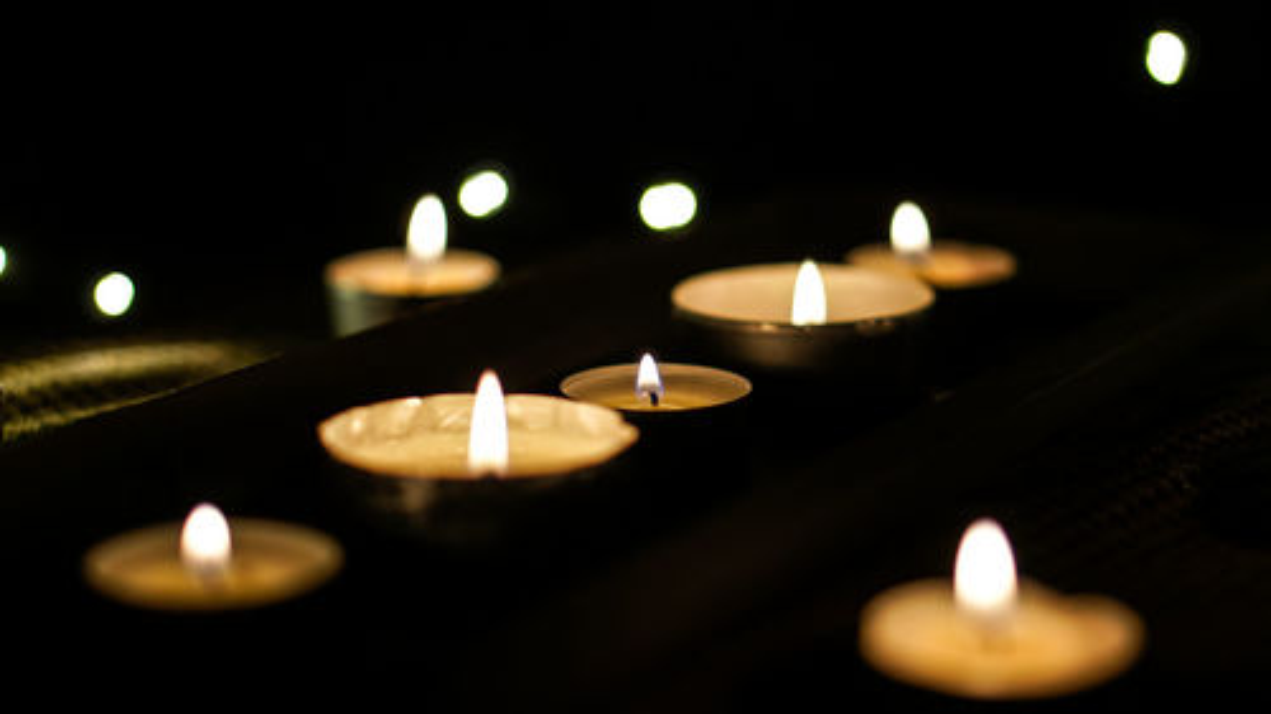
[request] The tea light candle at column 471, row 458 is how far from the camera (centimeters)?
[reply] 28.8 centimeters
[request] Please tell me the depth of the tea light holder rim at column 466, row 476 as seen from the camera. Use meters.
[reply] 0.268 meters
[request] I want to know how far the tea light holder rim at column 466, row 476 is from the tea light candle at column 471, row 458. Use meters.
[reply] 0.021 meters
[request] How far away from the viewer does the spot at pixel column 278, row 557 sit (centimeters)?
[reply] 26.2 centimeters
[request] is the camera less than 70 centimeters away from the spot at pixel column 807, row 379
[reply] yes
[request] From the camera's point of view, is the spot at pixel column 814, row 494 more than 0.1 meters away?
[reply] yes
